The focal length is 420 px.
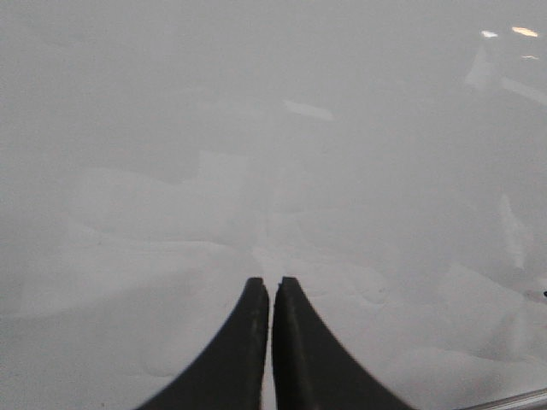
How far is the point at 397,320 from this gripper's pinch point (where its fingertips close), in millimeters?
184

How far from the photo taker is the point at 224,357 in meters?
0.075

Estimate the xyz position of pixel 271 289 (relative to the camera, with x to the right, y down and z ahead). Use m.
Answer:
(-0.001, 0.025, 0.103)

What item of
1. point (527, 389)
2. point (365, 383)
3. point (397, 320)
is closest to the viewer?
point (365, 383)

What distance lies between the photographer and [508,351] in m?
0.342

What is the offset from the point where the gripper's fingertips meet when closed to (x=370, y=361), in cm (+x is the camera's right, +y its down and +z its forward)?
(6.3, 7.9, 15.8)

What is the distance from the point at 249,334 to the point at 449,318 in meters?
0.256

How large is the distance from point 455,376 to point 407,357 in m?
0.065

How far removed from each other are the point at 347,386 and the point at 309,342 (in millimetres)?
14

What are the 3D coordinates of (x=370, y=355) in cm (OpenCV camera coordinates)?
(6.1, 10.7, 27.1)

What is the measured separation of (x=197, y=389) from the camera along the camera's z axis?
0.065 m

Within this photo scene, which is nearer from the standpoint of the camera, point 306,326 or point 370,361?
point 306,326

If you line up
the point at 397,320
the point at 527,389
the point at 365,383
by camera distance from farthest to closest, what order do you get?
the point at 527,389 → the point at 397,320 → the point at 365,383

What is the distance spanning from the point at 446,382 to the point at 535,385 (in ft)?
0.370

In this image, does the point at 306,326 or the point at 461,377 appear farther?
the point at 461,377

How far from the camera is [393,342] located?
0.275 meters

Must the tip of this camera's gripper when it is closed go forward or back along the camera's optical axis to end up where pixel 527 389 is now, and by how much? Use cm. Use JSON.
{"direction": "forward", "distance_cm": 25.1}

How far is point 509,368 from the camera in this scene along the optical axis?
1.147 ft

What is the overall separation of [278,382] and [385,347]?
20.6 cm

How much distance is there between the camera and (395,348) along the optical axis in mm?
279

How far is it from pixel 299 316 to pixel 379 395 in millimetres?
28

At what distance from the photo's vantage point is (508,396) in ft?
1.215

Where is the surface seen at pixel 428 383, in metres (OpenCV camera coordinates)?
(0.113, 0.144, 0.312)

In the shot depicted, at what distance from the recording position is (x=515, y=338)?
0.336 meters

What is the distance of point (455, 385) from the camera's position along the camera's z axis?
1.067ft
